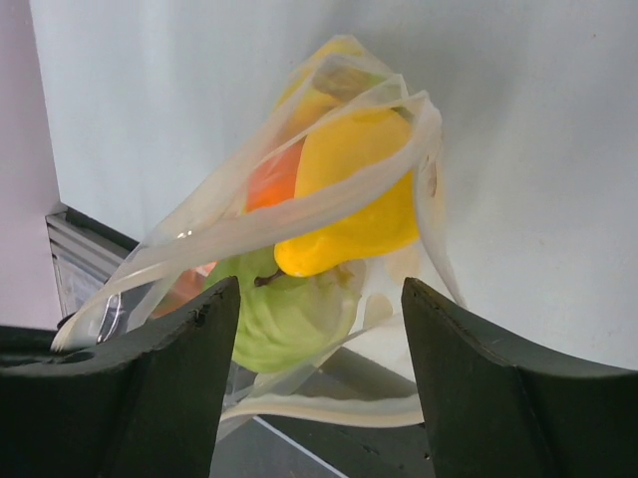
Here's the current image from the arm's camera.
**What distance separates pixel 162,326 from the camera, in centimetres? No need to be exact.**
10 centimetres

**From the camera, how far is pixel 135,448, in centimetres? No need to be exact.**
7 centimetres

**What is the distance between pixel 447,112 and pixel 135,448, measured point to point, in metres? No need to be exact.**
0.27 metres

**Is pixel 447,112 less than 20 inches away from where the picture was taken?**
yes

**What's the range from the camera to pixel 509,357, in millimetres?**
77 millimetres

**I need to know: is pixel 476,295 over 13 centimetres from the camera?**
yes

